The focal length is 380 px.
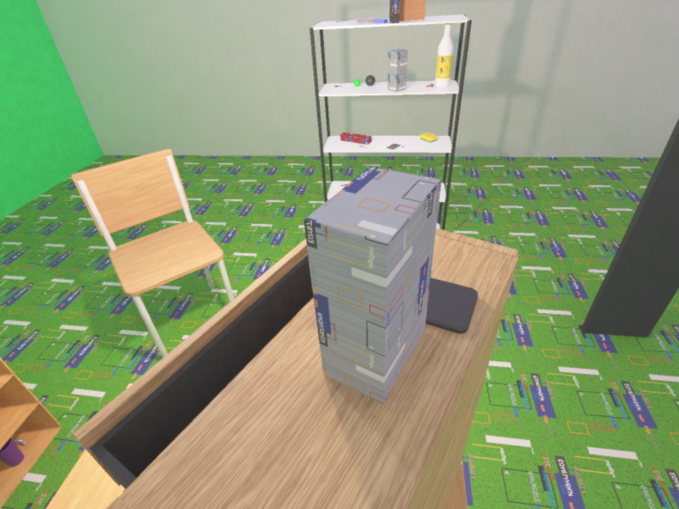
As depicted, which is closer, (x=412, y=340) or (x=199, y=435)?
(x=199, y=435)

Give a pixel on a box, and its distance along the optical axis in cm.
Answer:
(373, 275), 25.3 cm

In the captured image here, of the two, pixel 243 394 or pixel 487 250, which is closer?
pixel 243 394

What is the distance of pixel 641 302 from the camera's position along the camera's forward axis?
170.8 centimetres

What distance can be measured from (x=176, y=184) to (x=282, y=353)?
1726 mm

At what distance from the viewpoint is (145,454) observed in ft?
1.31

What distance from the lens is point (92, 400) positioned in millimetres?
1709

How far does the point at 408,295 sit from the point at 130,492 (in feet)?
0.84

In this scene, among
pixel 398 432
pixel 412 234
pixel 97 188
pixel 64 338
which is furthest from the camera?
pixel 64 338

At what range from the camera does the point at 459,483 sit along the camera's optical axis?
803 millimetres

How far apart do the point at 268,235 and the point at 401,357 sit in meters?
2.44

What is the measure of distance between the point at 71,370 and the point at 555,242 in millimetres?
2822

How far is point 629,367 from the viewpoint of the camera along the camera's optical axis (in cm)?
170.4

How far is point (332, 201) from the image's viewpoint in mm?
277

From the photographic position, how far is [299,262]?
1.831 feet

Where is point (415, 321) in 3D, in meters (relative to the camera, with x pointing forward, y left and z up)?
(0.350, -0.069, -0.061)

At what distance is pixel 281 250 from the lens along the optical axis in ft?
8.38

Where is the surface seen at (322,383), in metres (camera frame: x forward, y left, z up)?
(0.354, 0.015, -0.118)
